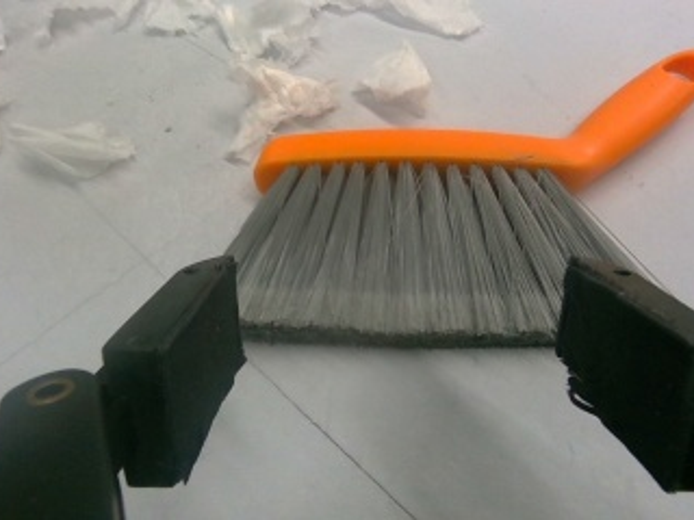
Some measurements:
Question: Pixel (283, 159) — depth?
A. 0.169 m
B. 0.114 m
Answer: A

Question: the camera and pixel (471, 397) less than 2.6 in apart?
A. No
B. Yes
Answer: A

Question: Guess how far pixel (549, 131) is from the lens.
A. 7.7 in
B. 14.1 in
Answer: A

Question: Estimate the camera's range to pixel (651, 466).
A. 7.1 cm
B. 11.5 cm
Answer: A

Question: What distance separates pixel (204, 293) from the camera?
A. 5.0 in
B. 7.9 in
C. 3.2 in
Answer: C

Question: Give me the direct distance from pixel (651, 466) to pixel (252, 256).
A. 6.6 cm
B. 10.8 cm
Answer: B

